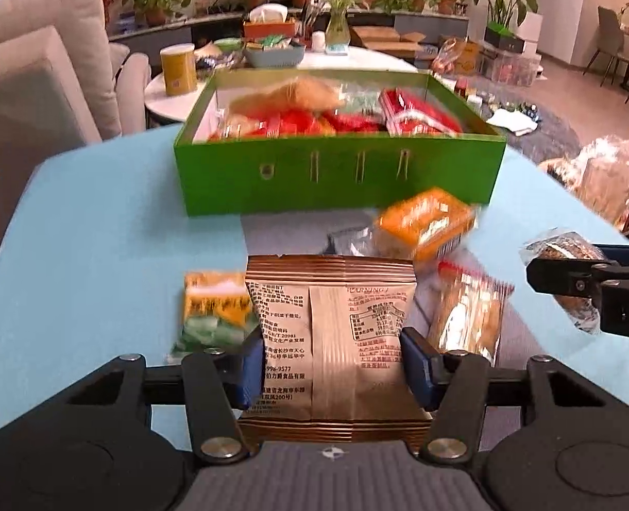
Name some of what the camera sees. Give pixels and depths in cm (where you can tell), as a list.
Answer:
- orange pack [423,222]: 25.8 cm
- green box [338,173]: 30.5 cm
- brown snack packet [333,338]: 13.5 cm
- sofa [14,96]

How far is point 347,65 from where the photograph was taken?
3.371 feet

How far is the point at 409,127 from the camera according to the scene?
29.9 cm

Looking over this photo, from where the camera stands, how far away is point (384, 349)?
0.436ft

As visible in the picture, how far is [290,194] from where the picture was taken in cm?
31.5

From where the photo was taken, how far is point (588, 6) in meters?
2.686

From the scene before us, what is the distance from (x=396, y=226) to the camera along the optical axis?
0.256m

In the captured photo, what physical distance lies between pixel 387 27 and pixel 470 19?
80.8cm

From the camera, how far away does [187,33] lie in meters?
1.943

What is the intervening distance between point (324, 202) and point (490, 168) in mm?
150

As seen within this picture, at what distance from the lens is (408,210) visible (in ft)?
0.871

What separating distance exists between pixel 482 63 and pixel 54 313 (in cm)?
296.6

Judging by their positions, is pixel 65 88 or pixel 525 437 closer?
pixel 525 437

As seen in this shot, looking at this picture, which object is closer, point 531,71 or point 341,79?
point 341,79

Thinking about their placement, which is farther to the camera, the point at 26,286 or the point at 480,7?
the point at 480,7

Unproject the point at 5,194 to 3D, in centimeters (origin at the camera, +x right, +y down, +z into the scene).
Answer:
(-49.3, -9.2, 46.2)

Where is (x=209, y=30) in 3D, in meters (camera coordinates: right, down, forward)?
(-0.653, -1.358, 2.002)

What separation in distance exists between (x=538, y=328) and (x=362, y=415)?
173 millimetres
